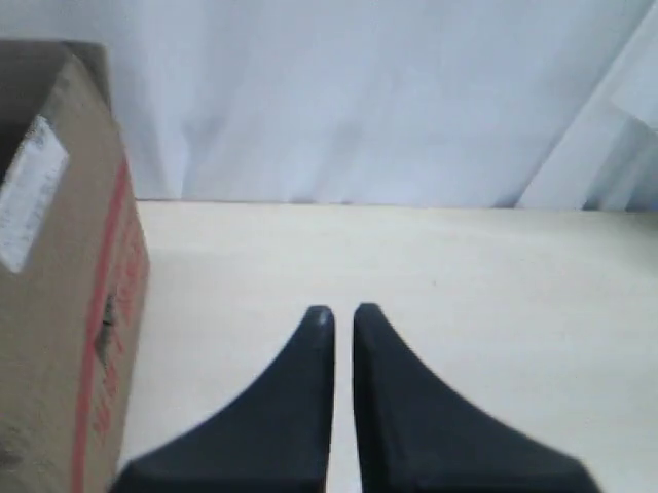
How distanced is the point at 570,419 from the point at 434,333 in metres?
0.14

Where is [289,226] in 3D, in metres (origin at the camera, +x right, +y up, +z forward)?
(-0.048, 0.000, 0.616)

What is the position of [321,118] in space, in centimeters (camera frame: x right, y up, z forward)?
(-0.8, 12.0, 56.6)

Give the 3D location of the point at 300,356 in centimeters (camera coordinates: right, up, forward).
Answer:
(-0.5, -2.3, 8.9)

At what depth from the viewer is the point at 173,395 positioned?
17.16 inches

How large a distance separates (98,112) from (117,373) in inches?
7.85

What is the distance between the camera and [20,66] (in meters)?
0.36

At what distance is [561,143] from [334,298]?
34.9 cm

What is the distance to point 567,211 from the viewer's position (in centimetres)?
71.8

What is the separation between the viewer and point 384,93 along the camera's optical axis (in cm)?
55.4

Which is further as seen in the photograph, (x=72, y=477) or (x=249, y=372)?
(x=249, y=372)

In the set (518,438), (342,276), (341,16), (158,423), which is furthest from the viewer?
(342,276)

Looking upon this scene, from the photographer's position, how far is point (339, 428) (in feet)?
1.42

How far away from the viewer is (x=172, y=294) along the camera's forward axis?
51.6cm

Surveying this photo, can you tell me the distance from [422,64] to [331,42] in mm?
101

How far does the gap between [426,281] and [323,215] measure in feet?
0.51

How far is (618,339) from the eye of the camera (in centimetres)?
55.3

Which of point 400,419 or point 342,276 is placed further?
point 342,276

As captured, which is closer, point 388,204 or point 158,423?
point 158,423

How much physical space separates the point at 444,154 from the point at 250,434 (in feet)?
1.96

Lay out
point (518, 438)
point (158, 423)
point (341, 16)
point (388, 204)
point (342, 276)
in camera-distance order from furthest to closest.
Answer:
point (388, 204), point (342, 276), point (341, 16), point (158, 423), point (518, 438)

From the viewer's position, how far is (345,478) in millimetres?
404

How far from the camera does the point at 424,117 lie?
58.5cm
